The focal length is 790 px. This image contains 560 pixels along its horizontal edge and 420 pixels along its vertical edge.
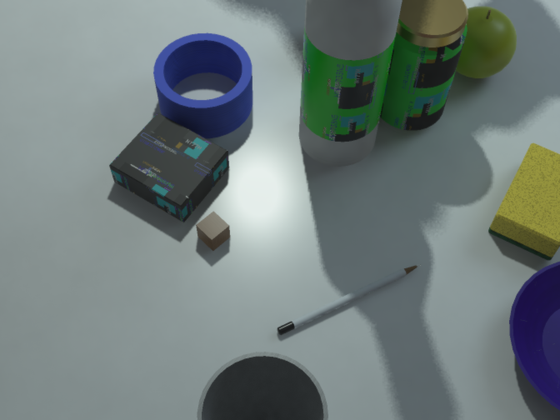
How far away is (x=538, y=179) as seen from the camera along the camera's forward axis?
71.4 centimetres

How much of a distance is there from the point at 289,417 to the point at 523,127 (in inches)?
15.12

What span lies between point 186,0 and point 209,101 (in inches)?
7.56

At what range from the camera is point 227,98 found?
73.9 cm

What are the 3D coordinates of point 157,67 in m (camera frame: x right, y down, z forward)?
(-0.119, -0.138, 0.758)

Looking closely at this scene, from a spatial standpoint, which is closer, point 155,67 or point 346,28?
point 346,28

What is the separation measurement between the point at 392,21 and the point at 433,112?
167 mm

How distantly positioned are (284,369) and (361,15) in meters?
0.269

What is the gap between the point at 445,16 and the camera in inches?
26.76

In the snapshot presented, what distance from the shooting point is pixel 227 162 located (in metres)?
0.744

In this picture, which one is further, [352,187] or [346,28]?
[352,187]

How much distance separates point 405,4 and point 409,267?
0.230 m

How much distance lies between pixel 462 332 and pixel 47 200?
39.4 centimetres

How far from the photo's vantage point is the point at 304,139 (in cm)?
75.4

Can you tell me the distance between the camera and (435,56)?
684mm

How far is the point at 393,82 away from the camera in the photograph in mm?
728

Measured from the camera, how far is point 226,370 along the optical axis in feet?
1.766

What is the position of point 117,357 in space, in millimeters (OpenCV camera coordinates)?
(-135, 123, 655)

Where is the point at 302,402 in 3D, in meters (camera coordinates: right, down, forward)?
(0.016, 0.139, 0.568)

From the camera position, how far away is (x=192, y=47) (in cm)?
78.4
